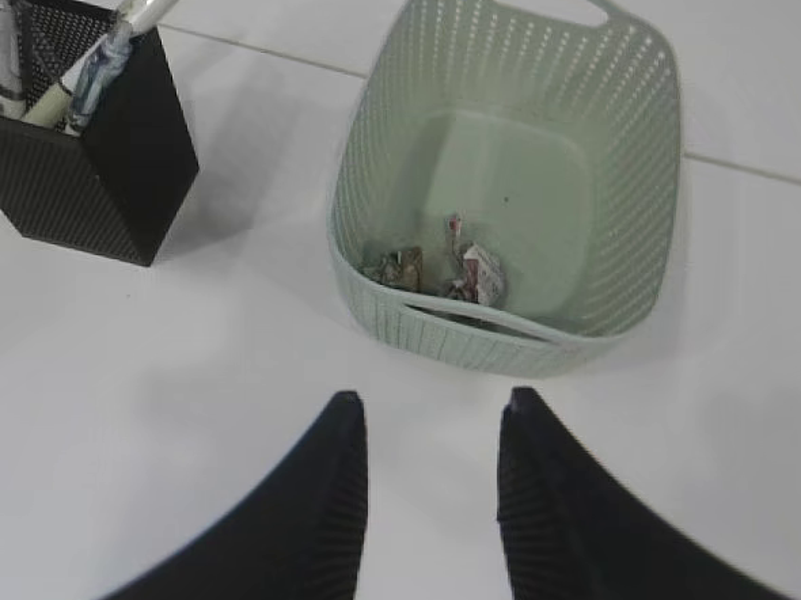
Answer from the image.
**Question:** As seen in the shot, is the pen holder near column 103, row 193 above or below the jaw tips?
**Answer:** above

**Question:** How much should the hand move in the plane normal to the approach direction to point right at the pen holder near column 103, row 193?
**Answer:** left: 143 mm, down: 20 mm

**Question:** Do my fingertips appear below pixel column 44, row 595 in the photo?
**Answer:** no

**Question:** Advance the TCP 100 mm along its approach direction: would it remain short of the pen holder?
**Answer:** yes

